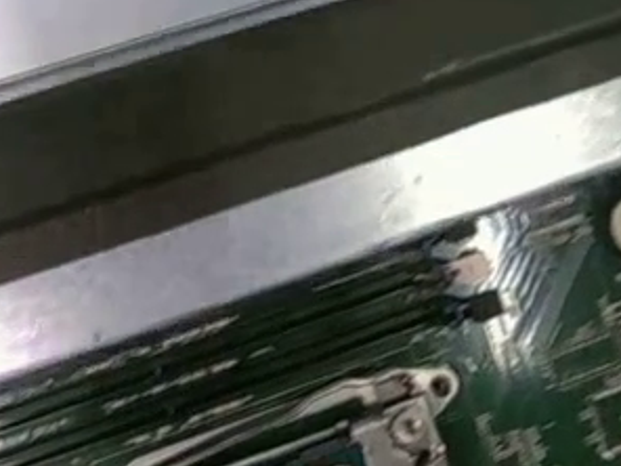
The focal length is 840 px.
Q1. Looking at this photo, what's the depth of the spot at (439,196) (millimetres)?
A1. 64 millimetres.

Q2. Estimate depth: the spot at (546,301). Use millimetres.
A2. 228 millimetres.

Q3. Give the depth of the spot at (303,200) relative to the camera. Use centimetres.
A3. 6.2 centimetres.

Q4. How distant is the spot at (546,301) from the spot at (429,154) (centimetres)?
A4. 17.5 centimetres.

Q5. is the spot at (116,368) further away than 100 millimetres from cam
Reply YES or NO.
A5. YES.

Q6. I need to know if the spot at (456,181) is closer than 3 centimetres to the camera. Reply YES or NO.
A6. NO.

